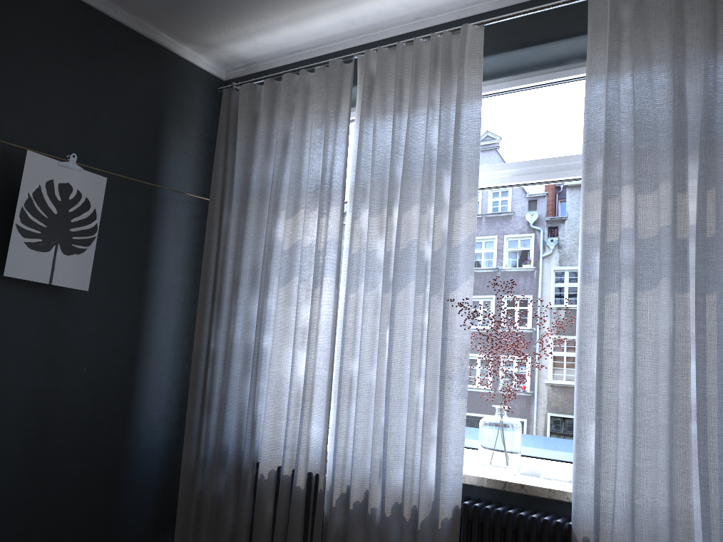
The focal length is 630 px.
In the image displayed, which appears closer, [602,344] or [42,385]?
[602,344]

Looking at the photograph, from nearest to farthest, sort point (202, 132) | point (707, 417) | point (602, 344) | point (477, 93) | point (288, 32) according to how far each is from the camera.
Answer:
1. point (707, 417)
2. point (602, 344)
3. point (477, 93)
4. point (288, 32)
5. point (202, 132)

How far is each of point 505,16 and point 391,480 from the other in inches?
79.9

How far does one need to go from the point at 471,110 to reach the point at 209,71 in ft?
6.03

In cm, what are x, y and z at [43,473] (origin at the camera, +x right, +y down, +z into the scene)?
(-148, 95, 293)

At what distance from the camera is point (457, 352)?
2.59 metres

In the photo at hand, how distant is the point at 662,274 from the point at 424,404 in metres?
1.03

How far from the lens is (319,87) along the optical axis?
3272 mm

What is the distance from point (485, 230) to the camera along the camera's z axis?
120 inches

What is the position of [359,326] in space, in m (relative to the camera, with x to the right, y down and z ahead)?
(-0.01, 0.26, 2.90)

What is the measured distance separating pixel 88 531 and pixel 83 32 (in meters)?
2.48

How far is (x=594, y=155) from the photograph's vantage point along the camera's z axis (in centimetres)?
242

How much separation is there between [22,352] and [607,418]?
8.17 feet

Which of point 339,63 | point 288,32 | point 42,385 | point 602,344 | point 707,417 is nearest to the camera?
point 707,417

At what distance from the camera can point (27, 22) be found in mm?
2929

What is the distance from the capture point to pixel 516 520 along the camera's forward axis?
7.93 feet

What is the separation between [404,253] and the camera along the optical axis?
9.15ft

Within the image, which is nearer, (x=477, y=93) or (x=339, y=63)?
(x=477, y=93)

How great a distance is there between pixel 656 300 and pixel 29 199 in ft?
8.53

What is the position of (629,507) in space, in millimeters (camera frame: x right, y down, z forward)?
(922, 813, 2156)

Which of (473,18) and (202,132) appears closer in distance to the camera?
(473,18)

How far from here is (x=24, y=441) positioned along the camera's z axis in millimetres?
2863

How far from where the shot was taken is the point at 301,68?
3.34 meters
